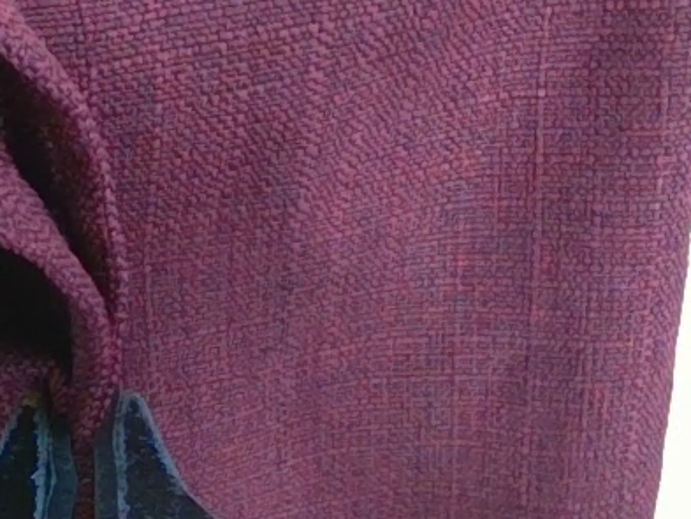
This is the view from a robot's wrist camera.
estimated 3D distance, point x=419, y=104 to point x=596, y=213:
3.4 cm.
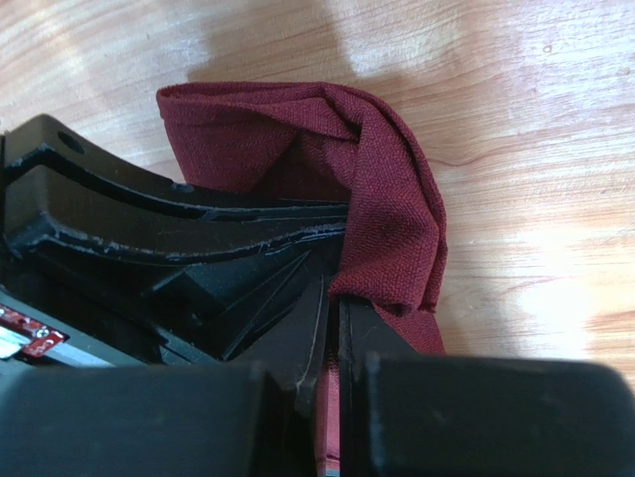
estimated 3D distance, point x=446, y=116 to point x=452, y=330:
11.3 cm.
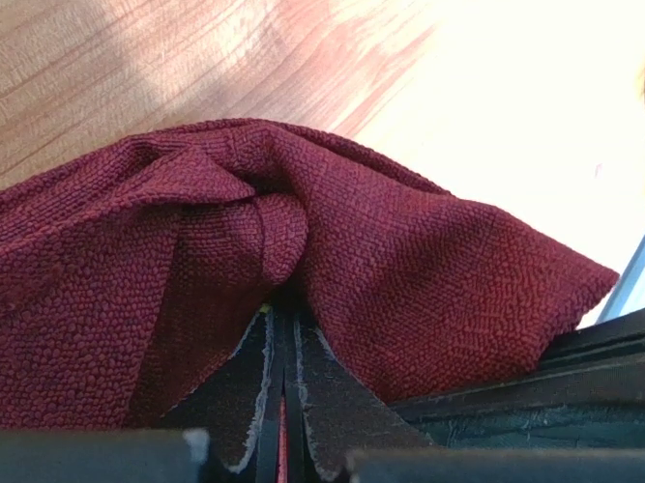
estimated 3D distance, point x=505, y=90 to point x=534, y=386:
16.1 cm.
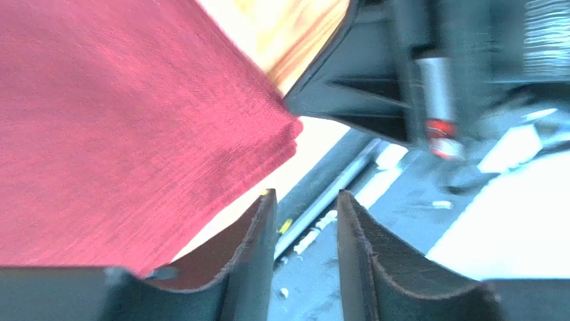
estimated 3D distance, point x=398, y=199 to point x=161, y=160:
18.0 cm.
